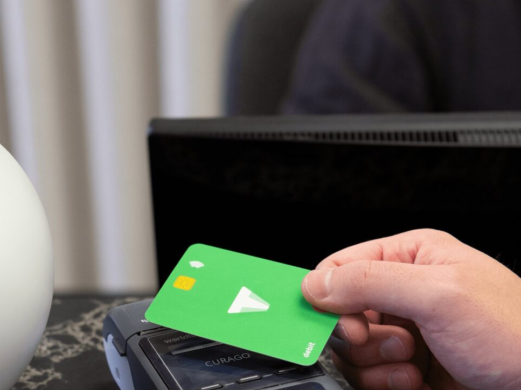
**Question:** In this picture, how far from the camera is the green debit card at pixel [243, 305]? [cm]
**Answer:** Roughly 65.0 cm.

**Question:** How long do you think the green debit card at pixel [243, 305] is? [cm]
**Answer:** close to 8.9 cm

